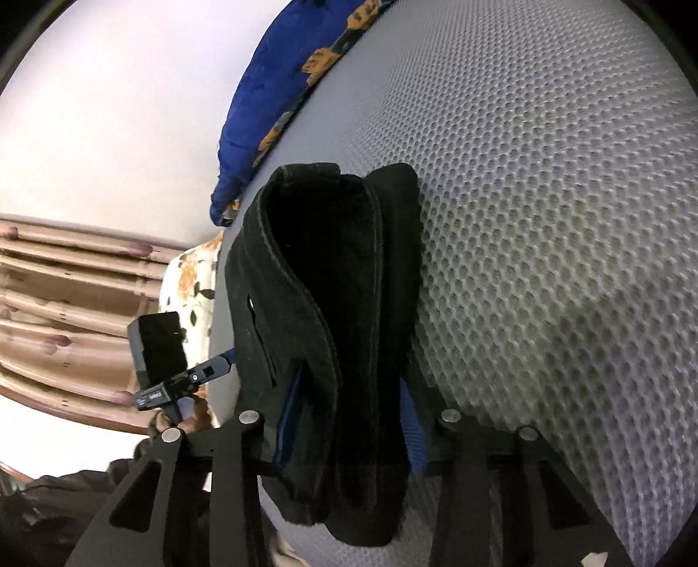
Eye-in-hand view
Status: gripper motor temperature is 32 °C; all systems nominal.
- From where this photo was taken, how far away is the point at (508, 268)?
- Approximately 7.7 centimeters.
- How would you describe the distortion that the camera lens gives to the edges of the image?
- Curved, wide-angle distortion
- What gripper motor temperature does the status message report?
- 32 °C
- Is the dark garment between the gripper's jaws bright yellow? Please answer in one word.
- No
- Are the camera and the floral cloth seen at (191, 284) separated by more than 100 centimeters? (yes/no)
- No.
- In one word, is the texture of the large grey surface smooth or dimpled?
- Dimpled
- What depth does the camera see the point at (346, 77) at?
- Approximately 22.7 centimeters.
